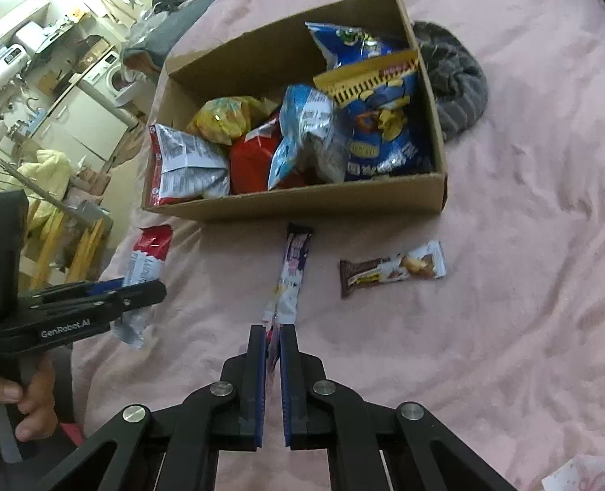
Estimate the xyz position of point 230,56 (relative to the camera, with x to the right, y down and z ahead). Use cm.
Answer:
(-7.4, -21.5, 26.1)

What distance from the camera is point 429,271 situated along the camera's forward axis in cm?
21.1

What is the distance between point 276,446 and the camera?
18.1 cm

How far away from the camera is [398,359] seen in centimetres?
18.9

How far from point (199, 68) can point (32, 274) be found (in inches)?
69.87

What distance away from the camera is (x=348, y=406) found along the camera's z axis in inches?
2.72

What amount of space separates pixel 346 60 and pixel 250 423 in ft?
0.772

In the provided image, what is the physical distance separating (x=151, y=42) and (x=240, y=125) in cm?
43.5

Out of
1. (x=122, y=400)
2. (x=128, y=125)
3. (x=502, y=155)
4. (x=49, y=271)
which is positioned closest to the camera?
(x=502, y=155)

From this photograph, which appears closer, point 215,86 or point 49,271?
point 215,86

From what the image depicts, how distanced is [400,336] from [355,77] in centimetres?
19.0

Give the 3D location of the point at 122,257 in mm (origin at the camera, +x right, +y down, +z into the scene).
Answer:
(-276, 16, 376)

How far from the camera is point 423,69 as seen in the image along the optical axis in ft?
0.508

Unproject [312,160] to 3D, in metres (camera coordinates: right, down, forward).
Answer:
(0.009, -0.069, 0.225)

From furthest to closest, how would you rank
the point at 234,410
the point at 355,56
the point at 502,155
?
the point at 502,155, the point at 355,56, the point at 234,410

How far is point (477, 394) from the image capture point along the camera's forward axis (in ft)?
0.492

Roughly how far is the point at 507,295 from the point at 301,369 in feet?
0.588

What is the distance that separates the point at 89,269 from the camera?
1.277m

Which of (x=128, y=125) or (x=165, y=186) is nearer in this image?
(x=165, y=186)

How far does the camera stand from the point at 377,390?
18.2 cm

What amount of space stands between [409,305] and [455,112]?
0.204 m

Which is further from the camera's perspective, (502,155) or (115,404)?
(115,404)

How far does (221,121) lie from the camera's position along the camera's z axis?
0.286 m
